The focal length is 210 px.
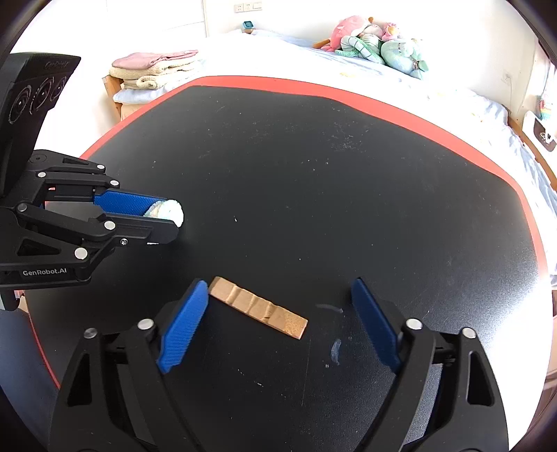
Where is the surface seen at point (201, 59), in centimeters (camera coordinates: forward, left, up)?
(58.7, 28.8, 62.3)

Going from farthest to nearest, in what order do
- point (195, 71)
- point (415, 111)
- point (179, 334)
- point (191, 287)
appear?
point (195, 71) > point (415, 111) > point (191, 287) > point (179, 334)

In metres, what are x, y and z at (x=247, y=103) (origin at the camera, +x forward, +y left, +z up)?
(0.264, 0.042, 0.172)

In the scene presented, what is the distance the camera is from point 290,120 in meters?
0.230

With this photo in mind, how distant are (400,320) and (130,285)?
15.8cm

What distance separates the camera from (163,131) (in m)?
0.233

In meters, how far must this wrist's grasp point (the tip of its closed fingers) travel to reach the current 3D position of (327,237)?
0.043

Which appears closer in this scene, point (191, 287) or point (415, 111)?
point (191, 287)

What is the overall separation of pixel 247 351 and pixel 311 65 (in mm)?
883

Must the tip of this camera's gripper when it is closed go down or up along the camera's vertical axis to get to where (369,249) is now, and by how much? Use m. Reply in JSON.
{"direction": "up", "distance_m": 0.021}

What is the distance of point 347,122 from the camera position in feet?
0.751

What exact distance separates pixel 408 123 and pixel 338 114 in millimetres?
112

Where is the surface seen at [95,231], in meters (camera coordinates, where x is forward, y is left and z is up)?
(0.081, 0.094, -0.003)

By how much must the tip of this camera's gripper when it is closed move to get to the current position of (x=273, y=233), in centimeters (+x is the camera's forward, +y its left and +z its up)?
(1.2, 0.4, 3.1)

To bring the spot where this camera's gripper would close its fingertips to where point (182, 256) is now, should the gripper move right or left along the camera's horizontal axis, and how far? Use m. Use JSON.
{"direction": "left", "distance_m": 0.065}

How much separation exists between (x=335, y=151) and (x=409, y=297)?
0.145 m

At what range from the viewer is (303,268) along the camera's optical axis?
126 mm

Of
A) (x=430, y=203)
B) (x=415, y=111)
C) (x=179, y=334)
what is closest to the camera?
(x=179, y=334)

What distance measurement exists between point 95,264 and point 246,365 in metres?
0.093

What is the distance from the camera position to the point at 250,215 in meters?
0.150

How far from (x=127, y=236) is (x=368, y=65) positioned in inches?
43.18

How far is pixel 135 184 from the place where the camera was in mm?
175

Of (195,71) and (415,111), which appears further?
(195,71)

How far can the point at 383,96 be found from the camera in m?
0.463

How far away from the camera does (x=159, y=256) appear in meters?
0.132

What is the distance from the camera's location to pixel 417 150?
203mm

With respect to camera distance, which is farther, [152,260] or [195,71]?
[195,71]
